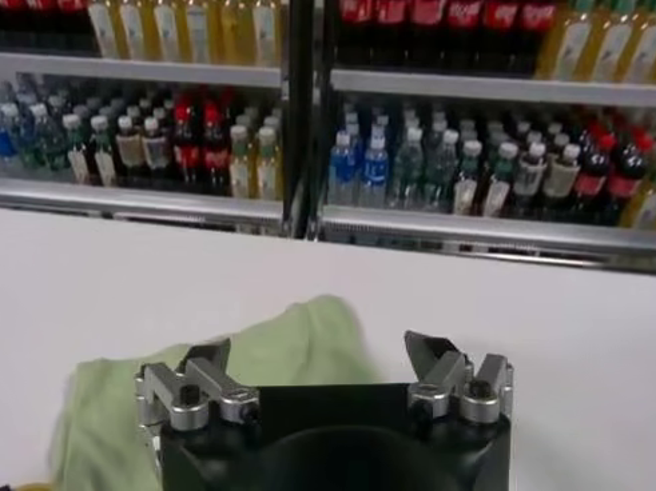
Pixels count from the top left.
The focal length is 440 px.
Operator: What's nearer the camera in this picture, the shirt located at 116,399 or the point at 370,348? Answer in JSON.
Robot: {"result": "shirt located at 116,399"}
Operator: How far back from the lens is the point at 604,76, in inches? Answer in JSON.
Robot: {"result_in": 36.2}
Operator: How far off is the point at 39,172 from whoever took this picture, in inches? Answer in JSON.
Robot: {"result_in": 45.6}
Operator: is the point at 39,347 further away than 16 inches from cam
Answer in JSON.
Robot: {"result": false}
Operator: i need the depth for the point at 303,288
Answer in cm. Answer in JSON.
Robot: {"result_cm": 29.5}
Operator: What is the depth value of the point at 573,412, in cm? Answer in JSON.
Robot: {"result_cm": 23.2}
